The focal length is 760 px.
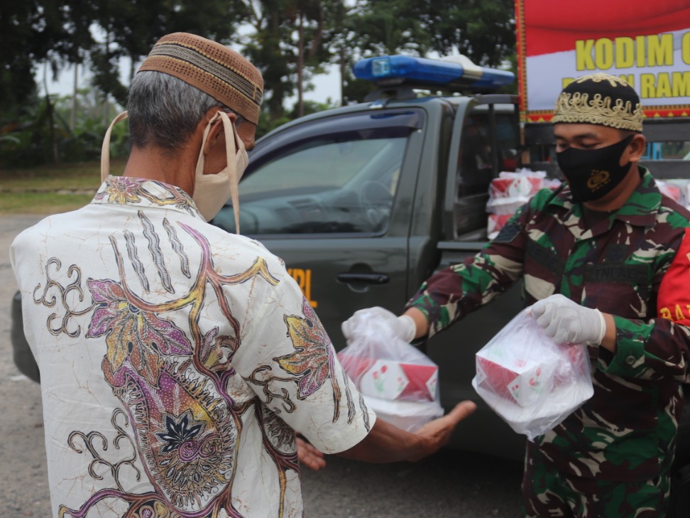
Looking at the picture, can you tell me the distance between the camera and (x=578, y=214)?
2043 mm

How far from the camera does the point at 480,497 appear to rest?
11.6ft

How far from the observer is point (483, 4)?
2435 cm

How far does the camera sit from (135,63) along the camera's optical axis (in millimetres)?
25485

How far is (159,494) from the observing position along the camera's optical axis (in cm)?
125

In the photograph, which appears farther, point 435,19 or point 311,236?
point 435,19

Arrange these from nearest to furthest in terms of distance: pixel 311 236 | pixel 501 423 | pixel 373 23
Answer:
1. pixel 501 423
2. pixel 311 236
3. pixel 373 23

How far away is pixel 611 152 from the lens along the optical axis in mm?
1910

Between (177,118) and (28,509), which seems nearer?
(177,118)

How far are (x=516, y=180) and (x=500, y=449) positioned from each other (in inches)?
46.0

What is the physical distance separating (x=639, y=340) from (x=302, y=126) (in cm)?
229

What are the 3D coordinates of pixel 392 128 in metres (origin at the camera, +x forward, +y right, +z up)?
(3.41, 0.21, 0.59)

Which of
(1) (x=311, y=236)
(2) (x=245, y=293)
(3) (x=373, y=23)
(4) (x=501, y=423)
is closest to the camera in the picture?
(2) (x=245, y=293)

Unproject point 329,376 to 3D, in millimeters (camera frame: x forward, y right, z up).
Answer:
(1290, -25, -198)

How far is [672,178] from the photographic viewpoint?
11.4ft

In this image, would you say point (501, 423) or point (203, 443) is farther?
point (501, 423)

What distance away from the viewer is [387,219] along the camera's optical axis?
131 inches

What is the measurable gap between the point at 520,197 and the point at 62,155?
2802 centimetres

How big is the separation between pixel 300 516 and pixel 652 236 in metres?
1.10

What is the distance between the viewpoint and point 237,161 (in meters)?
1.37

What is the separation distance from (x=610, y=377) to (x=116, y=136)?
2560cm

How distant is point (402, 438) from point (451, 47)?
26.0m

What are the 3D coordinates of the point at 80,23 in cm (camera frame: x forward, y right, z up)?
(2405, -822, 732)
